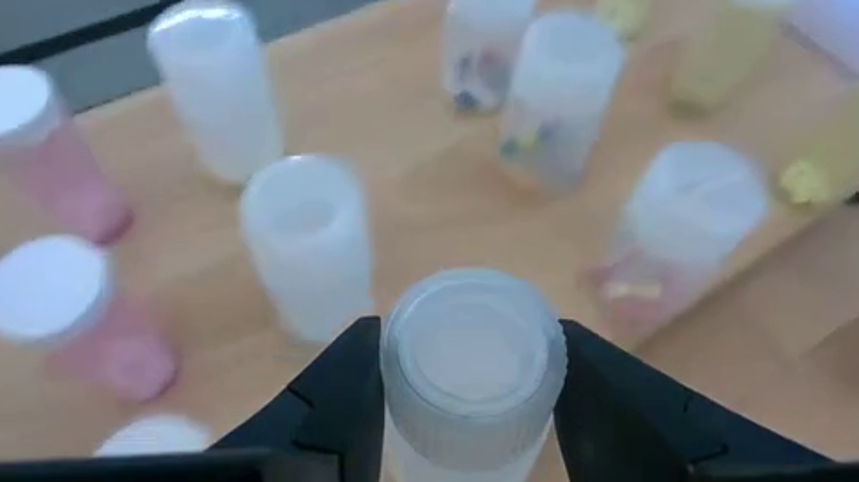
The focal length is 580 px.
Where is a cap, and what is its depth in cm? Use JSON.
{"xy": [50, 282], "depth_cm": 13.1}
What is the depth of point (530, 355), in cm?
9.4
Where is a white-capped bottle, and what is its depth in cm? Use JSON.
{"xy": [727, 50], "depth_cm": 22.0}
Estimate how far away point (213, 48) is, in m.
0.18
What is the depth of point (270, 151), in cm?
21.7
